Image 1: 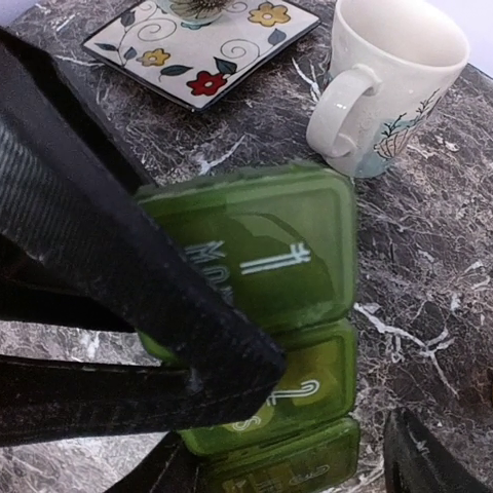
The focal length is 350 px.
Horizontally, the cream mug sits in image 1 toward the right.
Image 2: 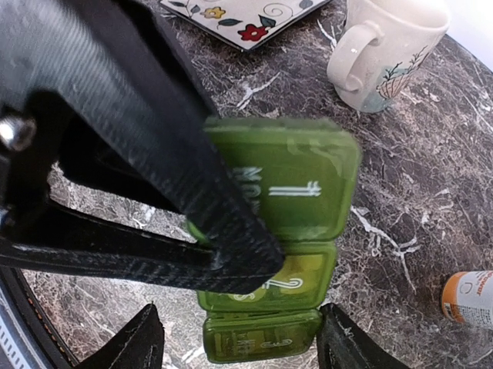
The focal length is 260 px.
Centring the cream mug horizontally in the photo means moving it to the left.
